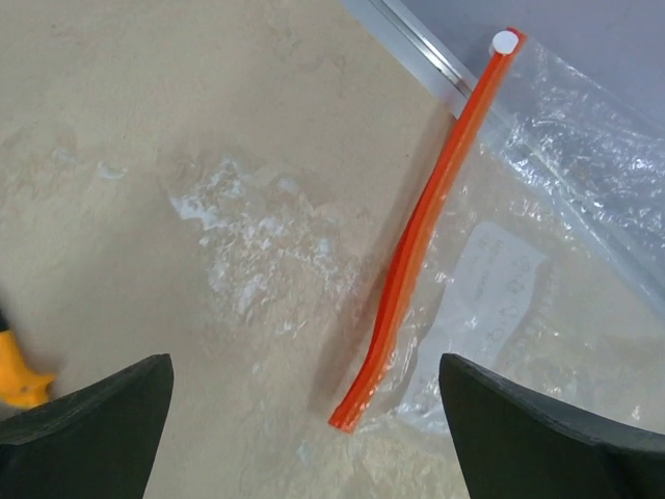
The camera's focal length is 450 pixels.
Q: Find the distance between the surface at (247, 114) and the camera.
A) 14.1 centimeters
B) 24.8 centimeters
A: B)
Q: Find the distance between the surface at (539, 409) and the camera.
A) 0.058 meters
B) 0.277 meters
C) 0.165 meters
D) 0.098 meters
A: D)
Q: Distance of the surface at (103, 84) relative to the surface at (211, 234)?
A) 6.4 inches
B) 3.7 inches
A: B)
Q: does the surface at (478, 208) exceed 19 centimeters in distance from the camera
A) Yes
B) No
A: A)
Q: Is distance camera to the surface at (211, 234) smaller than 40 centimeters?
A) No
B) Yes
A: B)
